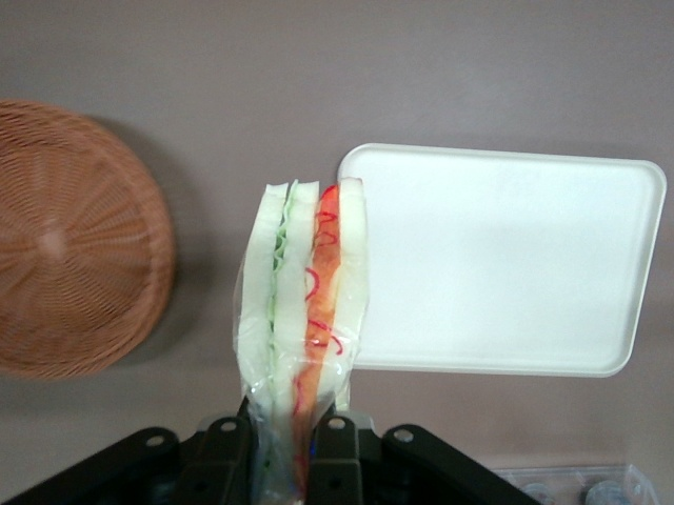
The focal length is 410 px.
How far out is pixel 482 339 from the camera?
19.79 inches

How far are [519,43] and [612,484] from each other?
0.555 meters

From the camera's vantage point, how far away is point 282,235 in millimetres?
153

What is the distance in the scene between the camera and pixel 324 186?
46.4 cm

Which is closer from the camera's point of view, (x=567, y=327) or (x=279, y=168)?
(x=279, y=168)

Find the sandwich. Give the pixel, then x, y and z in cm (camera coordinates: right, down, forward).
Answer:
(305, 306), at (-1.1, 1.6, 13.7)

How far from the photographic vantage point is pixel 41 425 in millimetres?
517

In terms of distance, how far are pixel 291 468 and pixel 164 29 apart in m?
0.468

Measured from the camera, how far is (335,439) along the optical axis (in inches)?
4.34

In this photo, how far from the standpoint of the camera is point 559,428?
0.527 meters

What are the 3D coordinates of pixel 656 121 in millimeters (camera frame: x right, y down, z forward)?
(356, -153, 457)

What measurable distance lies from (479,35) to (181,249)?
409mm

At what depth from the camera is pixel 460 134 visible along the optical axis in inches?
18.00

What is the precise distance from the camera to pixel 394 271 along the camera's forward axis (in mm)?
485

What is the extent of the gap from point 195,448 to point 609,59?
544mm

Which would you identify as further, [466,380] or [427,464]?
[466,380]

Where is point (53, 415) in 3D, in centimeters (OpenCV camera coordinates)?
(-36.3, 19.9, 51.4)

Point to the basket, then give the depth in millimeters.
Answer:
(68, 237), 457 millimeters

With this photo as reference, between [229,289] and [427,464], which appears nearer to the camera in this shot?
[427,464]
